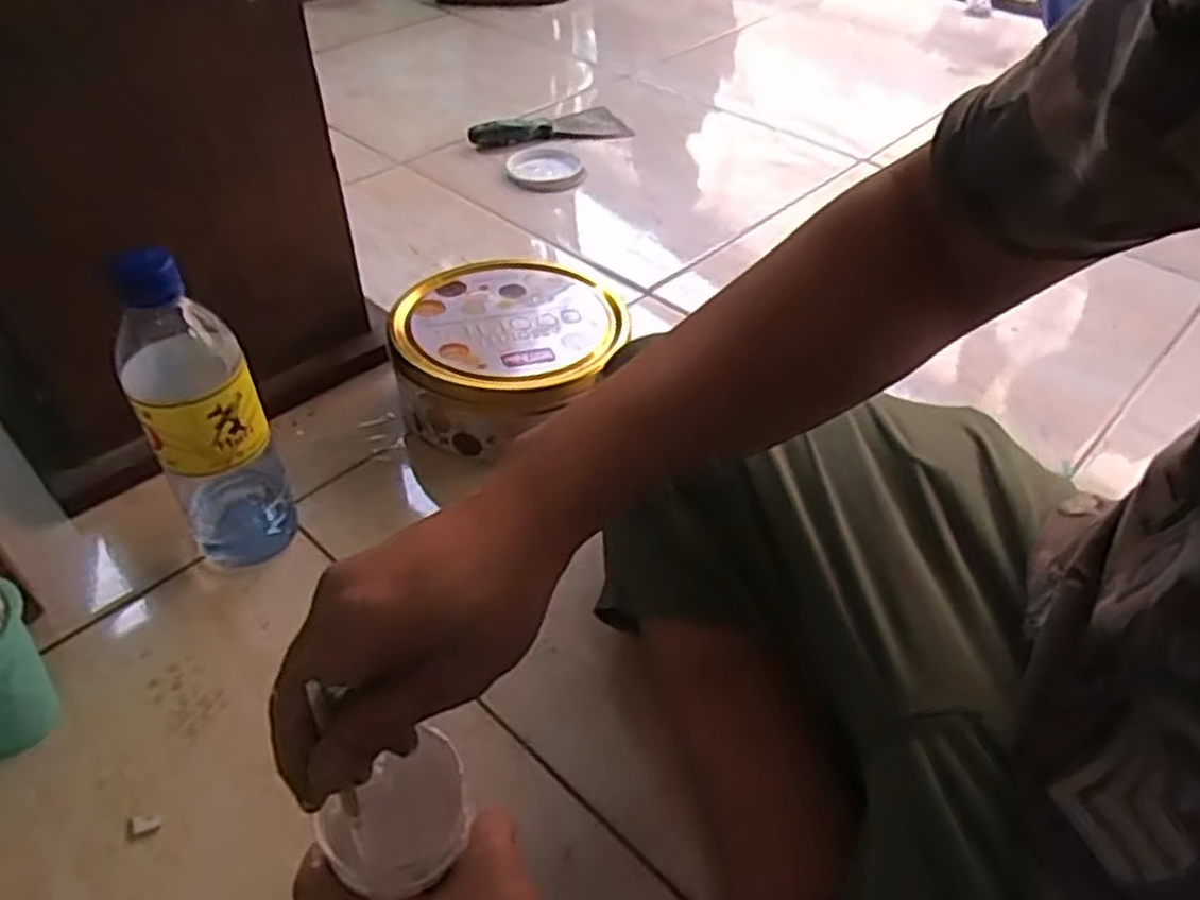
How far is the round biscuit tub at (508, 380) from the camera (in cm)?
67.5
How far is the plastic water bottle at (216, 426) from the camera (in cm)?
52.2
